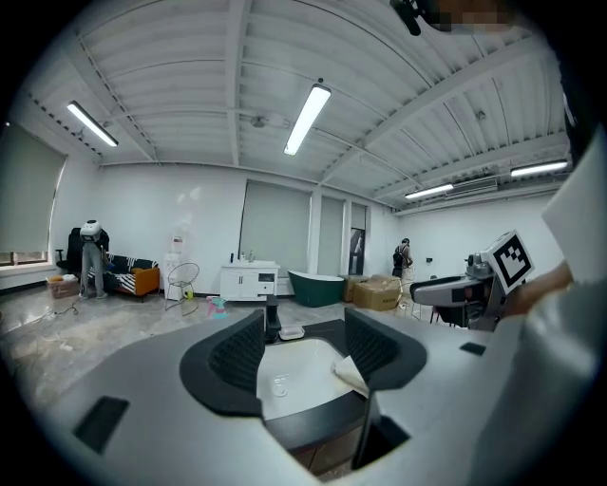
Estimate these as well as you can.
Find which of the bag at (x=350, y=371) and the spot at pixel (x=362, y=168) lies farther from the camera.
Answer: The spot at pixel (x=362, y=168) is further.
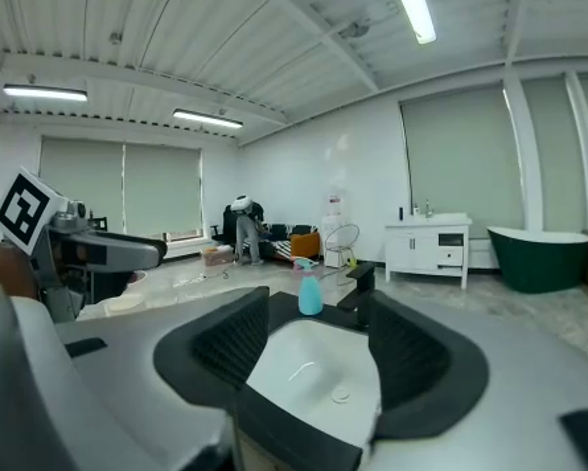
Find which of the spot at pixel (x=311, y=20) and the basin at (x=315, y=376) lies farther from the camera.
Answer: The spot at pixel (x=311, y=20) is further.
